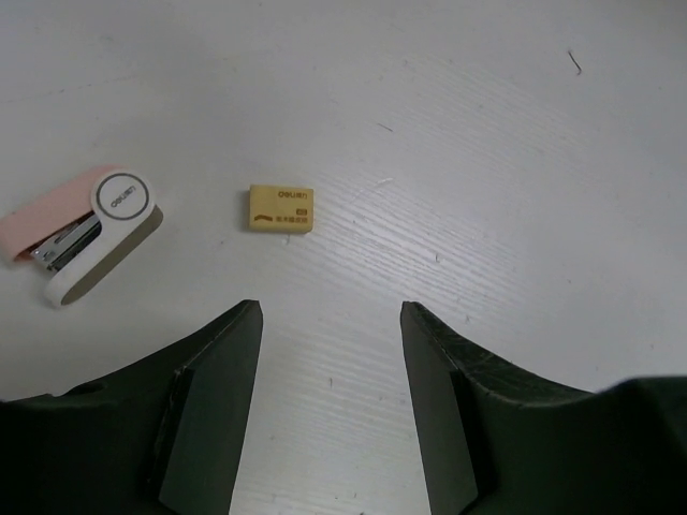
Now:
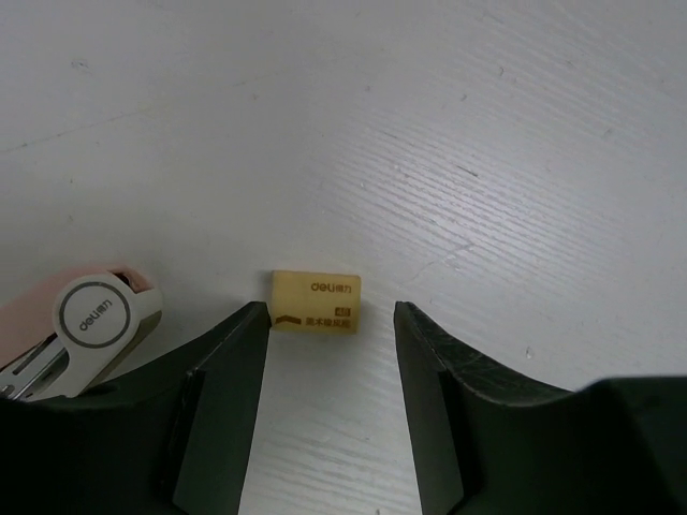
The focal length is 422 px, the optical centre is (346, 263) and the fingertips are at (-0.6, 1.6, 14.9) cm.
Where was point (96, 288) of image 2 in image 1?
[124, 177]
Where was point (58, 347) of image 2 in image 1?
[90, 223]
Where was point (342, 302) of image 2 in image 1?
[301, 205]
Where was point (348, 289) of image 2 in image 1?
[304, 196]
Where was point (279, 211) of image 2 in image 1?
[253, 148]
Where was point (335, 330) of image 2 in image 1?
[296, 227]
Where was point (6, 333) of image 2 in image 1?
[53, 210]
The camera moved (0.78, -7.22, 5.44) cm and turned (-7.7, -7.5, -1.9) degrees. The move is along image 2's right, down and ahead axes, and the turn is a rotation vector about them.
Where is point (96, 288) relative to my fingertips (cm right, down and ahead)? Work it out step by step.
Same point in image 1: (124, 177)
Lens distortion: small
Corrected for the turn = (124, 177) rotated by (7.7, 7.5, 1.9) degrees = (187, 116)
Parallax in y = 116 − 288 = -172 px
Pixels from centre = 116 − 263 = -147 px
Depth = (focal length × move down − pixels from centre × move ahead) / parallax = (422 × (-7.22) − (-147) × 5.44) / (-172) = (-3046.84 − (-799.68)) / (-172) = -2247.16 / (-172) = 13.1 cm
Right of the camera = (x − centre x) × depth / focal length = (96 − 346) × 13.1 / 422 = -7.8 cm
Down from the camera = (y − centre y) × depth / focal length = (288 − 263) × 13.1 / 422 = 0.8 cm
From the fingertips = (right, down, depth) − fingertips = (-7.8, 0.8, 13.1) − (-0.6, 1.6, 14.9) = (-7.2, -0.8, -1.8) cm
Between the fingers? no
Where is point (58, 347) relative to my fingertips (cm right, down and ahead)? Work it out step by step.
Same point in image 1: (90, 223)
Lens distortion: small
Corrected for the turn = (90, 223) rotated by (7.7, 7.5, 1.9) degrees = (158, 162)
Parallax in y = 162 − 347 = -185 px
Pixels from centre = 162 − 263 = -101 px
Depth = (focal length × move down − pixels from centre × move ahead) / parallax = (422 × (-7.22) − (-101) × 5.44) / (-185) = (-3046.84 − (-549.44)) / (-185) = -2497.4 / (-185) = 13.5 cm
Right of the camera ≈ -9.4 cm
Down from the camera ≈ 2.7 cm
From the fingertips = (right, down, depth) − fingertips = (-9.4, 2.7, 13.5) − (-0.6, 1.6, 14.9) = (-8.8, 1.1, -1.4) cm
Between the fingers? no
